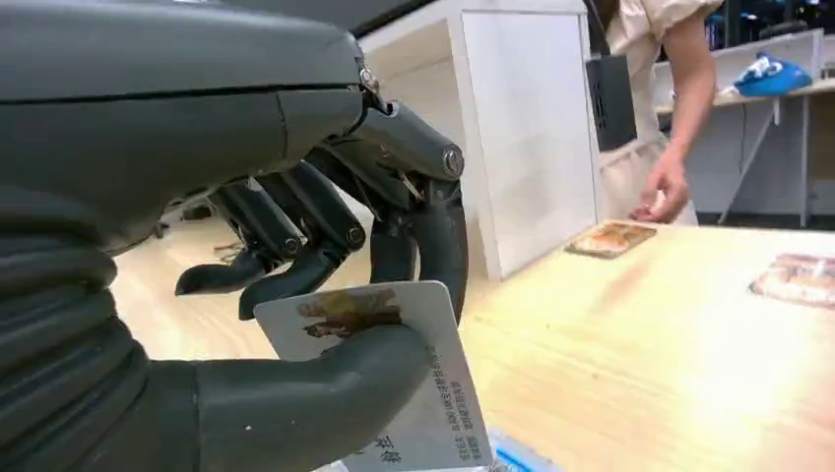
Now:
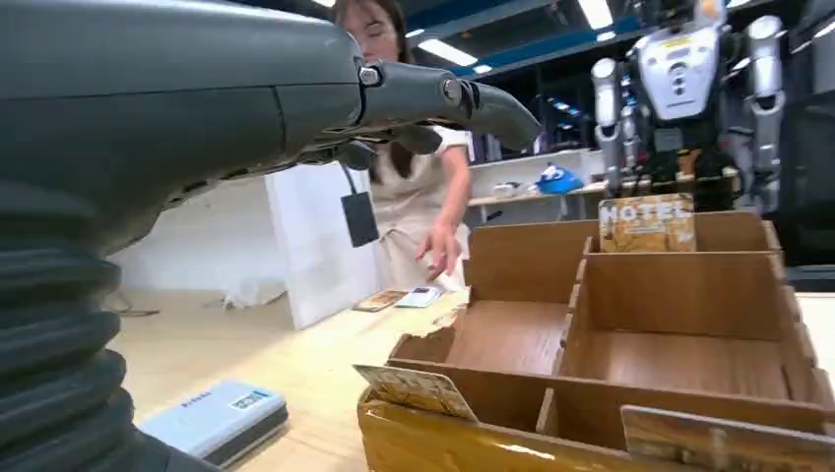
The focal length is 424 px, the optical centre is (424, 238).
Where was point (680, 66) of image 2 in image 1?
out of view
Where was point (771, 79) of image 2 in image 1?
out of view
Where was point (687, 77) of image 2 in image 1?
out of view
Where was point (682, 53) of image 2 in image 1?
out of view
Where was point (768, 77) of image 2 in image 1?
out of view
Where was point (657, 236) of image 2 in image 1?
out of view
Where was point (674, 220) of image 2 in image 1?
out of view
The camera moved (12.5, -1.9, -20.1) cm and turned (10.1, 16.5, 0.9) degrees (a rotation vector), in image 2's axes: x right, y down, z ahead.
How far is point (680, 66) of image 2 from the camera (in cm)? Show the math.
In image 1: out of view, so can't triangulate
Depth by eye ≈ 166.1 cm
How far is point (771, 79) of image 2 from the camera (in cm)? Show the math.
In image 1: out of view, so can't triangulate
Depth by eye ≈ 158.9 cm
